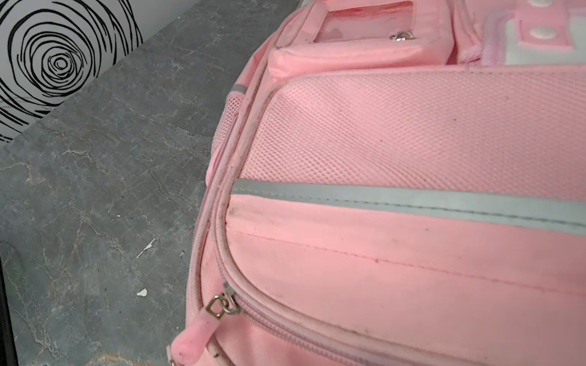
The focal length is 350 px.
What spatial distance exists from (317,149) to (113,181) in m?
0.304

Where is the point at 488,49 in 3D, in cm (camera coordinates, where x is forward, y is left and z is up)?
(23.2, -10.4, 6.9)

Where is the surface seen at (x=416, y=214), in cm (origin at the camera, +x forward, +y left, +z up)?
(15.3, -4.6, -1.2)

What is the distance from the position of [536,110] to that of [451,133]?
0.034 meters

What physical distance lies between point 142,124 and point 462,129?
1.228 ft

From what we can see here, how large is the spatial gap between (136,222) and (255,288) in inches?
9.83

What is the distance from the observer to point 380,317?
139mm

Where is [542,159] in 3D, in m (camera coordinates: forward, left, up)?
(0.166, -0.094, 0.008)

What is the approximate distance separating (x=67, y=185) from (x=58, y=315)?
0.535 feet

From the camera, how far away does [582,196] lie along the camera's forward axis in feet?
0.501

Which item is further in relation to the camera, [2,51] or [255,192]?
[2,51]

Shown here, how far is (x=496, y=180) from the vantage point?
161 mm

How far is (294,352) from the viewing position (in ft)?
0.476

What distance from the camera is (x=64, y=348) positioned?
0.925ft

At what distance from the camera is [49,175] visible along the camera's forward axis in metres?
0.411

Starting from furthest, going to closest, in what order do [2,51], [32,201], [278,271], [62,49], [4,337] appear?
[62,49]
[2,51]
[32,201]
[4,337]
[278,271]

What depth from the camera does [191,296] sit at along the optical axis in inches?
6.72

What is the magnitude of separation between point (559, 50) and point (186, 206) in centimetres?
28.9

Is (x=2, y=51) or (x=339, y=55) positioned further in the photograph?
(x=2, y=51)

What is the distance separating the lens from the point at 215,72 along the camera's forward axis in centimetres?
46.7

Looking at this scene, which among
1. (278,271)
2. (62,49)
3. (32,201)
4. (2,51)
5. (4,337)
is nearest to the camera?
(278,271)

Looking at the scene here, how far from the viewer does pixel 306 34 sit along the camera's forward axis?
269 mm

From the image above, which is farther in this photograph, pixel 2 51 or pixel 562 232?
pixel 2 51
